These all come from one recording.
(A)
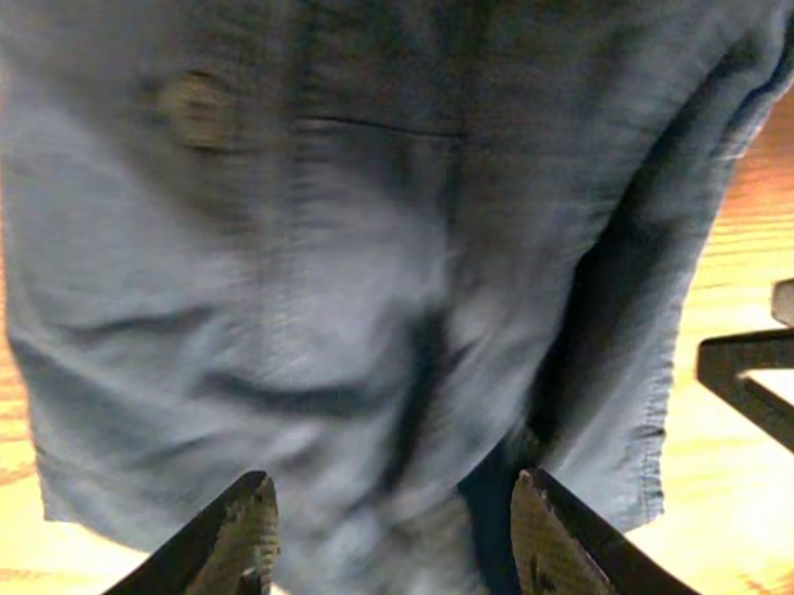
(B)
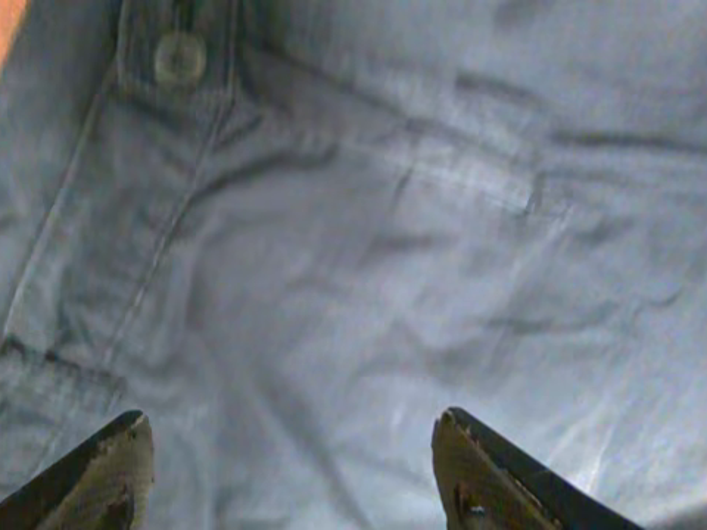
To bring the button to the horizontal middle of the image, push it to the right.
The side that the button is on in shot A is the left.
